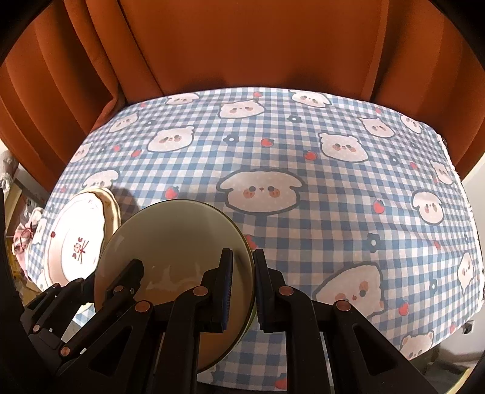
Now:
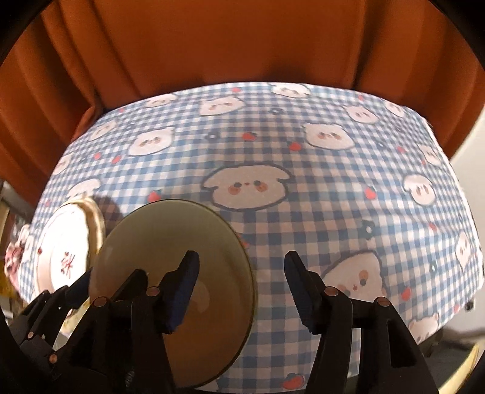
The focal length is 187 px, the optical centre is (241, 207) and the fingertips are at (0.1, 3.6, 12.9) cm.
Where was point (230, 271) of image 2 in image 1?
[239, 271]
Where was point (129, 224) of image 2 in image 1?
[142, 217]
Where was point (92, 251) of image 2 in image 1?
[107, 239]
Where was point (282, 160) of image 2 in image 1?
[297, 168]
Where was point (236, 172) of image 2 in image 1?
[251, 176]
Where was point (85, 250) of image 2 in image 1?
[100, 238]
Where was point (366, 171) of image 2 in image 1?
[377, 185]
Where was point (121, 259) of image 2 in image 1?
[130, 249]
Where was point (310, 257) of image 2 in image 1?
[314, 264]
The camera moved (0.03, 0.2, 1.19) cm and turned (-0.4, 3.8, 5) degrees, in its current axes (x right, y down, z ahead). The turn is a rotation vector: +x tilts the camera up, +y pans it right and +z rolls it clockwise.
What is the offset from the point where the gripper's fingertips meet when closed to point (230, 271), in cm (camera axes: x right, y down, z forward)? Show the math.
In image 1: (239, 271)
Lens distortion: small
With the camera's turn undone = (239, 271) rotated by (0.4, -3.8, -5) degrees = (232, 270)
Disparity in x = 232 - 230 = 2 px, too small to triangulate
Estimated depth ≈ 12.0 cm
Right of the camera = (x - centre x) × depth / focal length = (230 - 241) × 12.0 / 187 = -0.7 cm
Down from the camera = (y - centre y) × depth / focal length = (271 - 207) × 12.0 / 187 = 4.1 cm
Offset = (right, down, depth) - fingertips = (-0.7, 4.1, 12.0) - (0.1, 3.6, 12.9) = (-0.8, 0.5, -0.9) cm
Between the fingers? yes
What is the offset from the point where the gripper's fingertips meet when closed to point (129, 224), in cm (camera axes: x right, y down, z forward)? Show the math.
In image 1: (142, 217)
Lens distortion: too large to triangulate
Estimated depth ≈ 13.3 cm
Right of the camera ≈ -9.1 cm
Down from the camera ≈ 1.4 cm
Offset = (right, down, depth) - fingertips = (-9.1, 1.4, 13.3) - (0.1, 3.6, 12.9) = (-9.2, -2.2, 0.4) cm
Between the fingers? no
